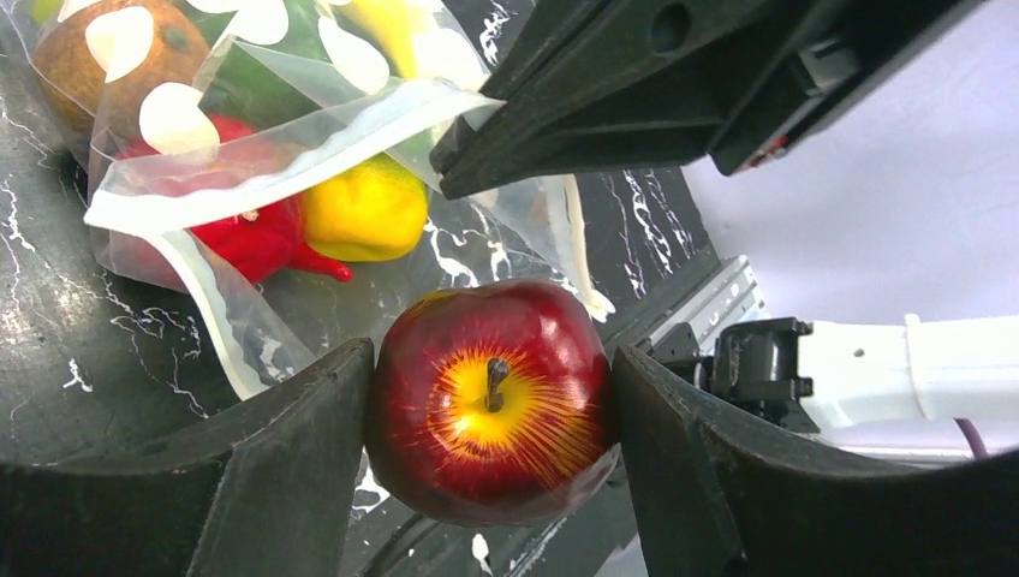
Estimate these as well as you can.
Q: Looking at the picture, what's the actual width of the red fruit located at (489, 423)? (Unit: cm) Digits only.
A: 6.1
